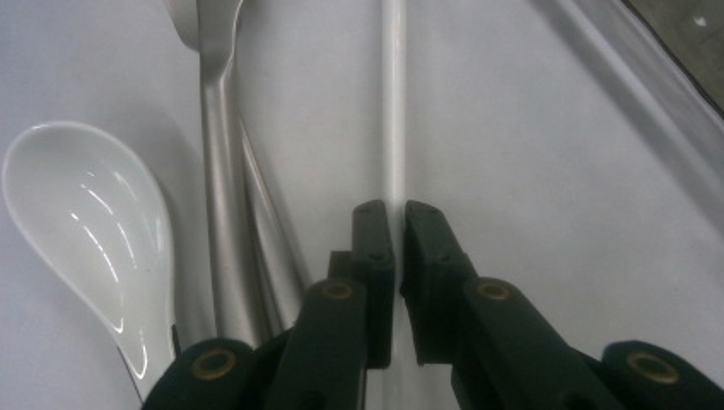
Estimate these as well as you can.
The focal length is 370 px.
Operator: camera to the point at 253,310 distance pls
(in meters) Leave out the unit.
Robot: 0.117
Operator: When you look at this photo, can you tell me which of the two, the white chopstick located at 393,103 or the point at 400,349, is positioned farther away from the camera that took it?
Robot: white chopstick located at 393,103
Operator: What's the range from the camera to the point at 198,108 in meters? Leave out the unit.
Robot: 0.127
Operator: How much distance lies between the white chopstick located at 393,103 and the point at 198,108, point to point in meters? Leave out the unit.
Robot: 0.067
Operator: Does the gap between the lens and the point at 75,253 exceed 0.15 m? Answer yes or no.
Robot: No.
